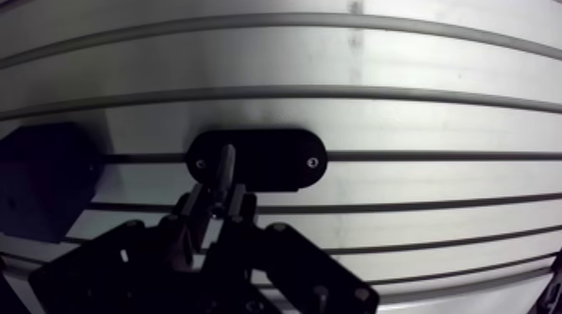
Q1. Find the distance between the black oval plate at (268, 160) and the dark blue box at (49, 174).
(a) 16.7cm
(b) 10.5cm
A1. (a)

